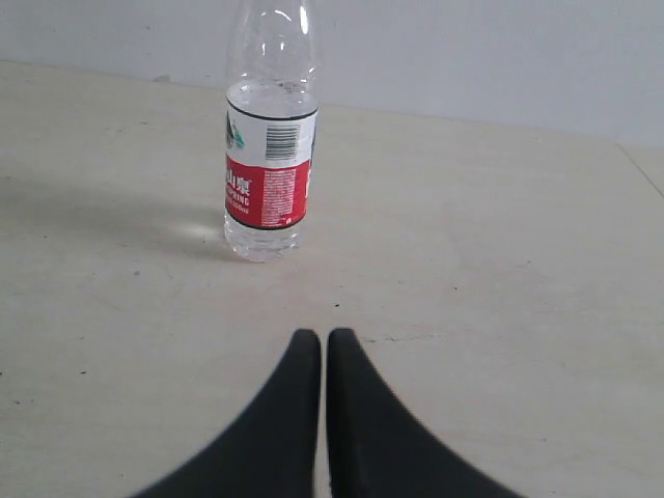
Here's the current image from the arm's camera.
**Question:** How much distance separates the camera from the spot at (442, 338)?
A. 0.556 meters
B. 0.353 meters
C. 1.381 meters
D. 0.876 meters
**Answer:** B.

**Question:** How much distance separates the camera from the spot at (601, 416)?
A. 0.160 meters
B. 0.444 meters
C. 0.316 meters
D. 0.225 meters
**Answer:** C.

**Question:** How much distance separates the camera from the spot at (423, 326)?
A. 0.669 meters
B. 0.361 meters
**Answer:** B.

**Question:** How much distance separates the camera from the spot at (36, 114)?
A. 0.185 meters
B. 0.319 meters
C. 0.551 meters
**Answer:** C.

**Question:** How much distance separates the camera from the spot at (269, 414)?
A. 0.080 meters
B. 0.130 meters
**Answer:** A.

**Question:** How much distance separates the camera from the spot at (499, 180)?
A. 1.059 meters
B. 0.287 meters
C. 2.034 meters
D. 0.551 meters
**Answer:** D.

